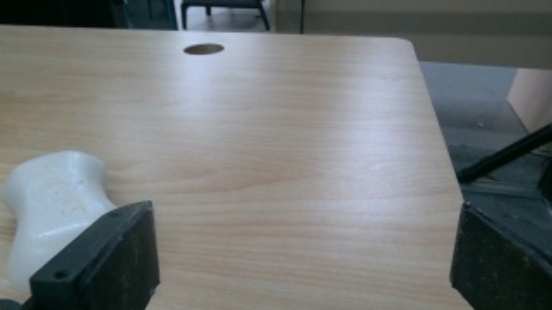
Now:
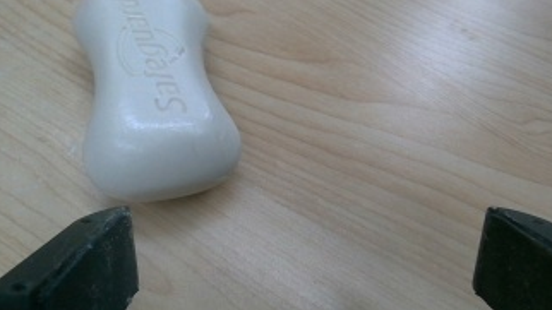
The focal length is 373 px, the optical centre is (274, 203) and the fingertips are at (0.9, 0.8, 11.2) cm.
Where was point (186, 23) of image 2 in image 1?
[85, 167]
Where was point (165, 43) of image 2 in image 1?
[68, 180]
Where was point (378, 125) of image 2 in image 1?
[255, 199]
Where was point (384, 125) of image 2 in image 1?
[260, 198]
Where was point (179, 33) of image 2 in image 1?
[79, 173]
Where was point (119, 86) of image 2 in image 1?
[33, 213]
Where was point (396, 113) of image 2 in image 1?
[268, 188]
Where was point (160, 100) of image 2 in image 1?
[65, 211]
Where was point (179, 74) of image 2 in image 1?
[80, 194]
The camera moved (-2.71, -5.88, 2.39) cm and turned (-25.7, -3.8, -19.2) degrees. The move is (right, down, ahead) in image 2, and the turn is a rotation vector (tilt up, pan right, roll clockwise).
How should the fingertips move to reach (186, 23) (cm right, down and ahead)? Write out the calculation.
Same point in image 1: (85, 167)
Lens distortion: small
With the camera's turn undone = (85, 167) rotated by (25.7, 3.8, 19.2) degrees = (137, -88)
Shift in y = -88 - 23 = -111 px
Pixels from centre = -88 - 203 = -291 px
Depth = (focal length * move down - pixels from centre * move ahead) / shift = (373 * (-5.88) - (-291) * 2.39) / (-111) = (-2193.24 - (-695.49)) / (-111) = -1497.75 / (-111) = 13.5 cm
Right of the camera = (x - centre x) * depth / focal length = (186 - 274) * 13.5 / 373 = -3.2 cm
Down from the camera = (y - centre y) * depth / focal length = (23 - 203) * 13.5 / 373 = -6.5 cm
From the fingertips = (right, down, depth) - fingertips = (-3.2, -6.5, 13.5) - (0.9, 0.8, 11.2) = (-4.1, -7.3, 2.3) cm
Is that point where the fingertips would close? no
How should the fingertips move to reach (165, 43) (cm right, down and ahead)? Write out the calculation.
Same point in image 1: (68, 180)
Lens distortion: small
With the camera's turn undone = (68, 180) rotated by (25.7, 3.8, 19.2) degrees = (117, -77)
Shift in y = -77 - 43 = -120 px
Pixels from centre = -77 - 203 = -280 px
Depth = (focal length * move down - pixels from centre * move ahead) / shift = (373 * (-5.88) - (-280) * 2.39) / (-120) = (-2193.24 - (-669.2)) / (-120) = -1524.04 / (-120) = 12.7 cm
Right of the camera = (x - centre x) * depth / focal length = (165 - 274) * 12.7 / 373 = -3.7 cm
Down from the camera = (y - centre y) * depth / focal length = (43 - 203) * 12.7 / 373 = -5.4 cm
From the fingertips = (right, down, depth) - fingertips = (-3.7, -5.4, 12.7) - (0.9, 0.8, 11.2) = (-4.6, -6.2, 1.5) cm
Is that point where the fingertips would close? no
